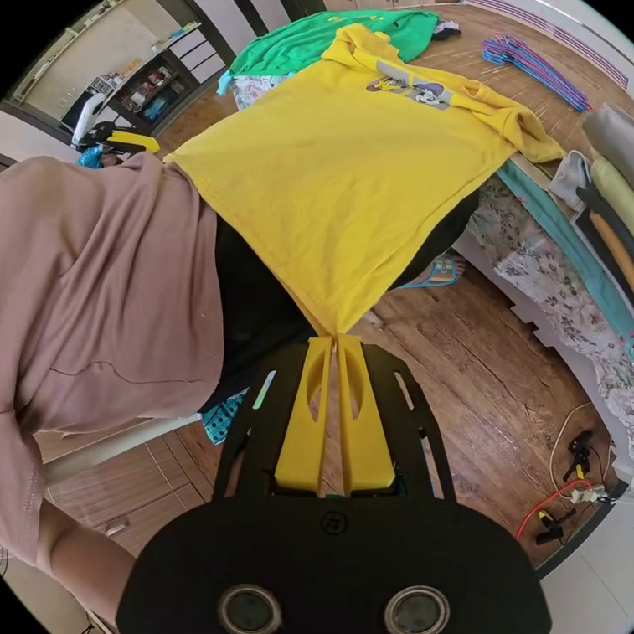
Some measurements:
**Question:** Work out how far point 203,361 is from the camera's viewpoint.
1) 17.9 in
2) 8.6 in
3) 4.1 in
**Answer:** 2

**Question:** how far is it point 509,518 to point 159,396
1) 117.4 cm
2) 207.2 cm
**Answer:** 1

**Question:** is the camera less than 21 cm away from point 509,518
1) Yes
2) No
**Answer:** 2

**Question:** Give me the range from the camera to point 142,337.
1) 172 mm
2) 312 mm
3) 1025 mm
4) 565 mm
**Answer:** 1

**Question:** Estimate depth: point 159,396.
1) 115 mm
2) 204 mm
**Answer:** 2

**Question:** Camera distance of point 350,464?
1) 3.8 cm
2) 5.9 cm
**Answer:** 2

